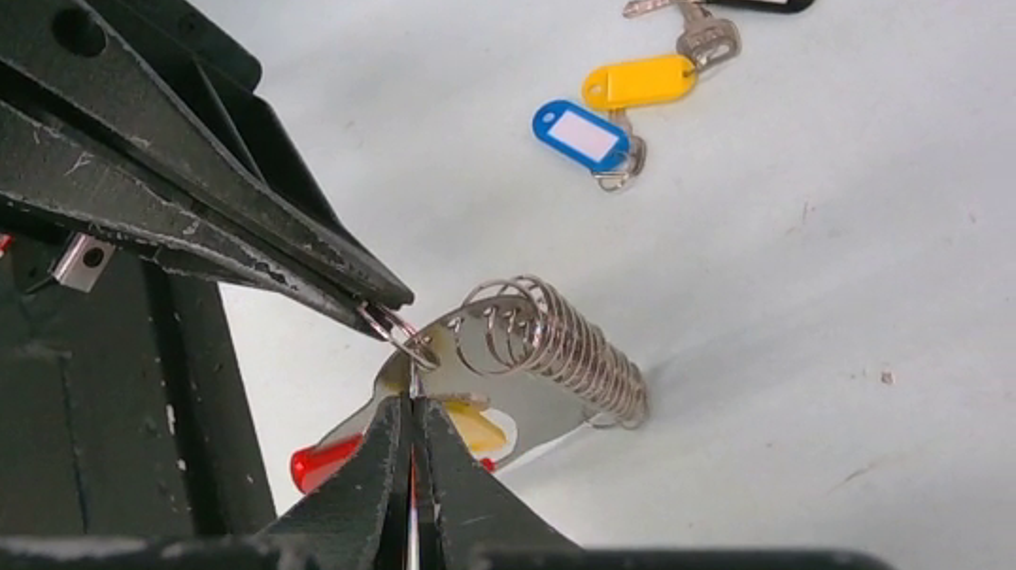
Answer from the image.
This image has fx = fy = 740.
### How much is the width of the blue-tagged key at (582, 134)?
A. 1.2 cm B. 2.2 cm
B

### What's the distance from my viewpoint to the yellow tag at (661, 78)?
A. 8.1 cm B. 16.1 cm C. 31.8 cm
C

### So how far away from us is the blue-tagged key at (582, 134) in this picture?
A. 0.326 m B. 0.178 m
A

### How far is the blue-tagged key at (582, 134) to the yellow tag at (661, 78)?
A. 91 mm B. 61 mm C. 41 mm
C

